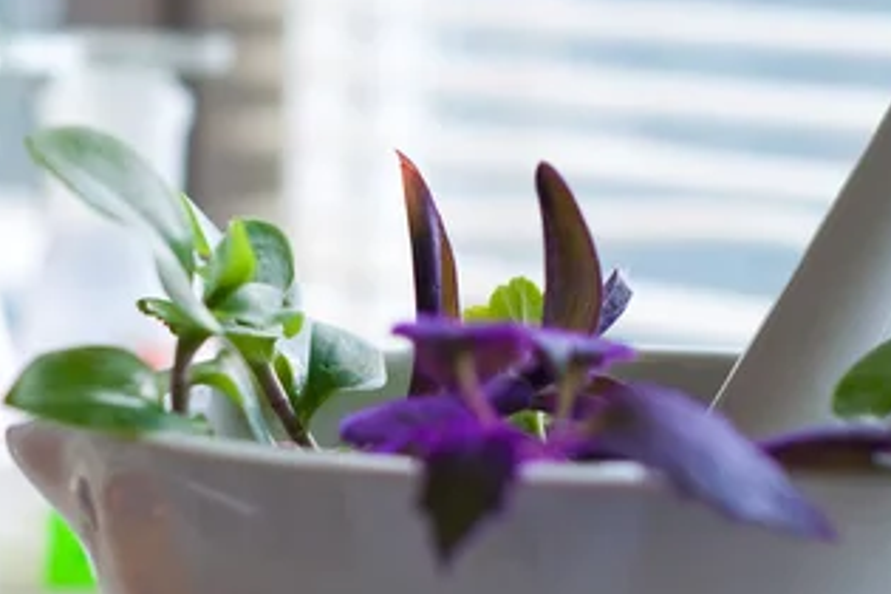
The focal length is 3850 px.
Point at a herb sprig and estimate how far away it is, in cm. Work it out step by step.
Location: (199, 315)
Endpoints: (26, 145), (312, 417)
Size in the image = sqrt((312 - 26)^2 + (417 - 145)^2) = 395 px
Physical size: about 5.6 cm
Distance = focal length * physical size / size in the image = 3850 * 5.6 / 395 = 54.6 cm
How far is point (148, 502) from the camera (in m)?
0.538
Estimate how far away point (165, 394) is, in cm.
55.1
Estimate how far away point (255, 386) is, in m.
0.570
